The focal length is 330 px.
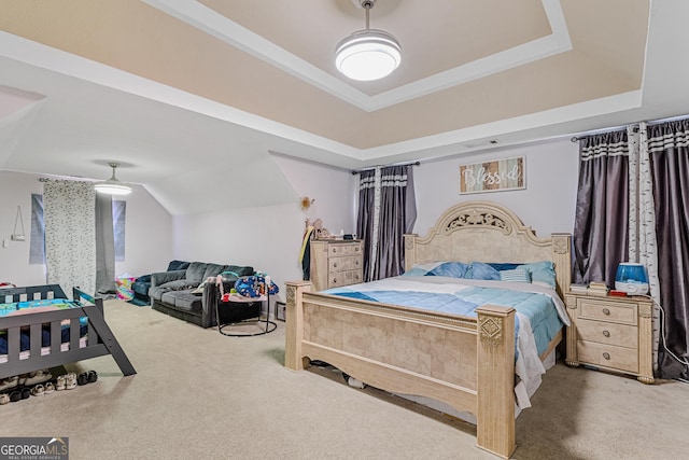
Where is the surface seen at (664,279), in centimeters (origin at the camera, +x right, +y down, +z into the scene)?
(291, 45, 304)

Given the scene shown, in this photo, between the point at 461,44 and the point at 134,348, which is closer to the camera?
the point at 461,44

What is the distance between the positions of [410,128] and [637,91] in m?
2.12

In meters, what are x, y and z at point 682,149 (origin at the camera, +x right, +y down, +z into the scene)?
(3.01, -0.72, 2.98)

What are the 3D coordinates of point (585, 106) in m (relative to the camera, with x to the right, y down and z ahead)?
(2.23, -1.15, 3.09)

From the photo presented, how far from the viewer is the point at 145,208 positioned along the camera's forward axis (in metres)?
7.14

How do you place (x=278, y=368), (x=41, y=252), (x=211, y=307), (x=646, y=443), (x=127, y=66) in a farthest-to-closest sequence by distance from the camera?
(x=41, y=252)
(x=211, y=307)
(x=278, y=368)
(x=127, y=66)
(x=646, y=443)

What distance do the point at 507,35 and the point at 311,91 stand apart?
180 cm

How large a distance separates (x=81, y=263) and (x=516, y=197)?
7.29 metres

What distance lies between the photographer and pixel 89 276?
6.25 meters

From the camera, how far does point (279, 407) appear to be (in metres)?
2.41

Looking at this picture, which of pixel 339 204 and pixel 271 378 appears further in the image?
pixel 339 204

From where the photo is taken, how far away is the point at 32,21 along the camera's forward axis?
2.03m

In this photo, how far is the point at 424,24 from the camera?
2551 millimetres

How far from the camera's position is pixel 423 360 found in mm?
2270

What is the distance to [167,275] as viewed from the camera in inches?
242

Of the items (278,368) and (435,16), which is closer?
(435,16)

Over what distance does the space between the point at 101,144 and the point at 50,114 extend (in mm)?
978

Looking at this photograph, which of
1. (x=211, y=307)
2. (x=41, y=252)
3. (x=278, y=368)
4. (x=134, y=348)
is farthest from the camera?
(x=41, y=252)

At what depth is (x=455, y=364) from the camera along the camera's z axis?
2125mm

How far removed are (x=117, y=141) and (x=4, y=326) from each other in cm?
221

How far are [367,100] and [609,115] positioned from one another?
236 cm

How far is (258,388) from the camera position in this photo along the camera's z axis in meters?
2.72
